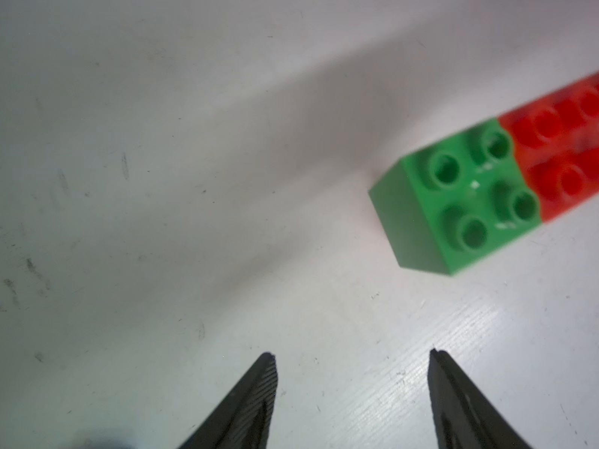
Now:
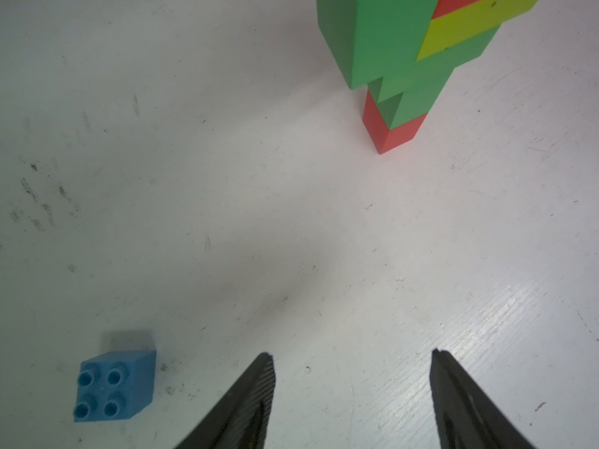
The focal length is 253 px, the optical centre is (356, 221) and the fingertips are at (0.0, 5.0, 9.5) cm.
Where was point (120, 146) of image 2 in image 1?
[104, 215]
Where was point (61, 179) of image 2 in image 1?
[29, 250]
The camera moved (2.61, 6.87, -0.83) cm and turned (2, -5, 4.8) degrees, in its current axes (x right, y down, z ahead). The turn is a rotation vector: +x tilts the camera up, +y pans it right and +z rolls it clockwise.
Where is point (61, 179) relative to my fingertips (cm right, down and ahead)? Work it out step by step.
Same point in image 1: (29, 250)
Lens distortion: small
Corrected for the turn = (29, 250) rotated by (-2, 5, -4.8) degrees = (84, 280)
Disparity in y = 280 - 179 = 101 px
Pixels from centre = 280 - 221 = 59 px
Depth = (focal length × move down - pixels from centre × move ahead) / disparity = (253 × 6.87 - 59 × (-0.83)) / 101 = (1738.11 - (-48.97)) / 101 = 1787.08 / 101 = 17.7 cm
Right of the camera ≈ -20.7 cm
Down from the camera ≈ -2.8 cm
Offset = (right, down, depth) - fingertips = (-20.7, -2.8, 17.7) - (0.0, 5.0, 9.5) = (-20.7, -7.8, 8.2) cm
Would the fingertips close on that exact spot? no
